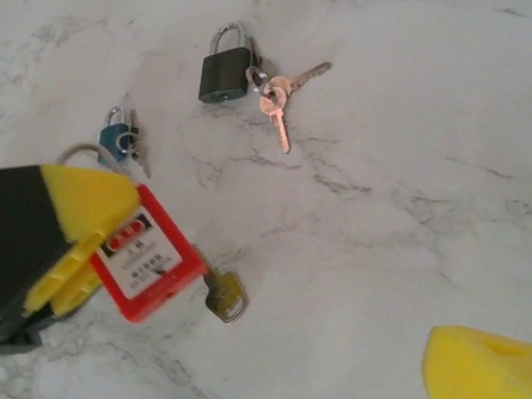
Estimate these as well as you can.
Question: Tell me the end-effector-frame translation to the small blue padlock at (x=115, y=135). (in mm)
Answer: left 64 mm, down 45 mm and forward 239 mm

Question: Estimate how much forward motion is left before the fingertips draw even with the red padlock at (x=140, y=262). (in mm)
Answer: 89 mm

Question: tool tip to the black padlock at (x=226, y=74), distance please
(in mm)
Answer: 203 mm

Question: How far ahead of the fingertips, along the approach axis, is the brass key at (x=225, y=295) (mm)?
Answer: 124 mm

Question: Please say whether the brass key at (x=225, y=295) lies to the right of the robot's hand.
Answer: yes

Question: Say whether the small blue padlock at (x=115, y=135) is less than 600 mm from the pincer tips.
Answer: yes

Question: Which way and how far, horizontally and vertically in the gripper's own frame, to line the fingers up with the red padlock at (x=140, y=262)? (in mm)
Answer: left 27 mm and down 44 mm

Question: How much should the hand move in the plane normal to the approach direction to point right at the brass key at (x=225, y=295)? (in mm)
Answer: right 10 mm and down 90 mm

